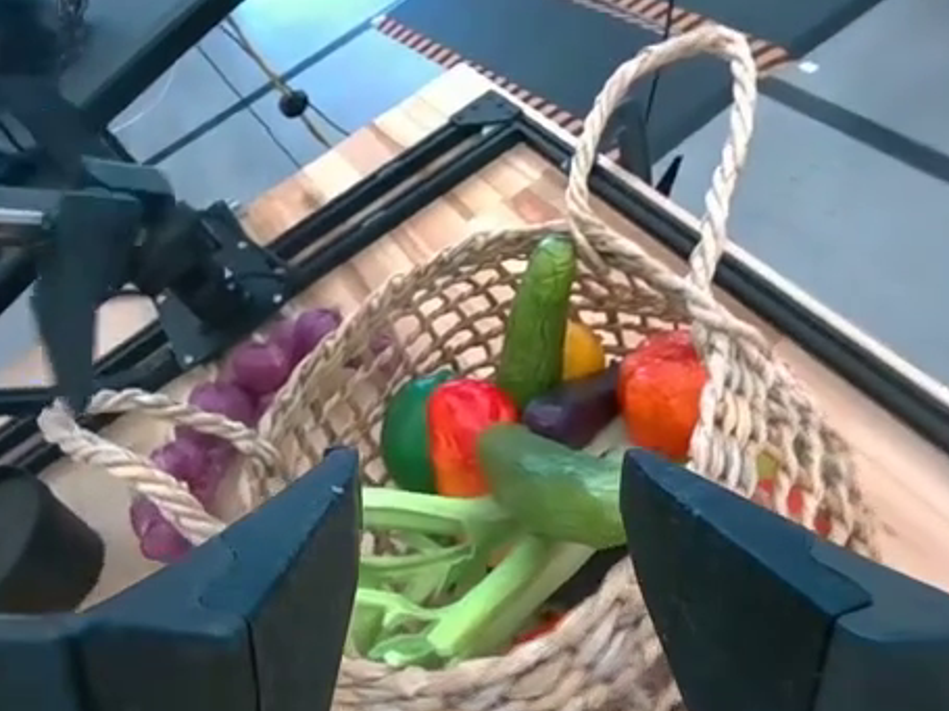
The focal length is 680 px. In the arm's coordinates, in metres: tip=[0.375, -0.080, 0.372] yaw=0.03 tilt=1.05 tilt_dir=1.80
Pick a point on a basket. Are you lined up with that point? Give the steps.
Basket: at (582, 678)
Going straight down, the gripper lands at: (617, 680)
Gap right in the image ≈ -0.011 m
Gap up in the image ≈ 0.000 m
Image right, in the arm's axes = (cos(yaw), sin(yaw)) = (cos(0.03), sin(0.03)) = (1.000, 0.030)
Image up, in the arm's axes = (-sin(yaw), cos(yaw)) = (-0.030, 1.000)
Move = gap right × image right + gap up × image up = -0.011 × (1.000, 0.030) + 0.000 × (-0.030, 1.000) = (-0.011, 0.000) m
Goal = tip + move = (0.375, -0.080) + (-0.011, 0.000) = (0.364, -0.080) m
Distance to move = √((-0.011)² + 0.000²) = 0.011 m
Lined up (within 0.02 m)? 0.011 < 0.02, so yes
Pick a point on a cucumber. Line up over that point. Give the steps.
Cucumber: at (528, 376)
Going straight down, the gripper lands at: (617, 680)
Gap right in the image ≈ -0.032 m
Gap up in the image ≈ 0.189 m
Image right, in the arm's axes = (cos(yaw), sin(yaw)) = (cos(0.03), sin(0.03)) = (1.000, 0.030)
Image up, in the arm's axes = (-sin(yaw), cos(yaw)) = (-0.030, 1.000)
Move = gap right × image right + gap up × image up = -0.032 × (1.000, 0.030) + 0.189 × (-0.030, 1.000) = (-0.038, 0.188) m
Goal = tip + move = (0.375, -0.080) + (-0.038, 0.188) = (0.337, 0.108) m
Distance to move = √((-0.038)² + 0.188²) = 0.192 m
Lined up to begin with (within 0.02 m)? 0.192 ≥ 0.02, so no
